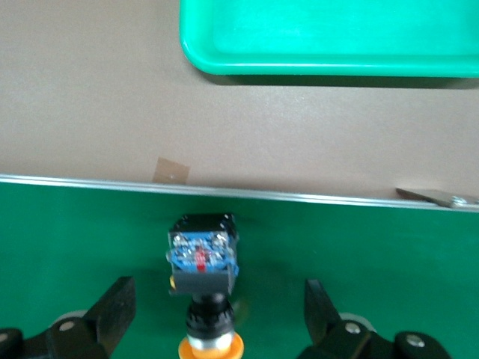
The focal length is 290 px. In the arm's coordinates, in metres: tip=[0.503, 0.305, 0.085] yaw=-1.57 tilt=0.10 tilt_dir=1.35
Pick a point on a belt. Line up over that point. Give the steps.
Belt: at (359, 254)
Where the gripper would land: (222, 286)
Gap right in the picture ~ 0.081 m
Gap up in the picture ~ 0.013 m
Picture right, in the arm's axes = (cos(yaw), sin(yaw)) = (cos(-1.57), sin(-1.57)) = (0.001, -1.000)
Picture up, in the arm's axes = (-sin(yaw), cos(yaw)) = (1.000, 0.001)
Move = gap right * picture right + gap up * picture up = 0.081 * (0.001, -1.000) + 0.013 * (1.000, 0.001) = (0.013, -0.081) m
Target = tip + move = (0.503, 0.305) + (0.013, -0.081) = (0.516, 0.224) m
Length of the move = sqrt(0.013**2 + (-0.081)**2) = 0.082 m
Lined up to begin with (within 0.02 m)? 0.082 >= 0.02, so no
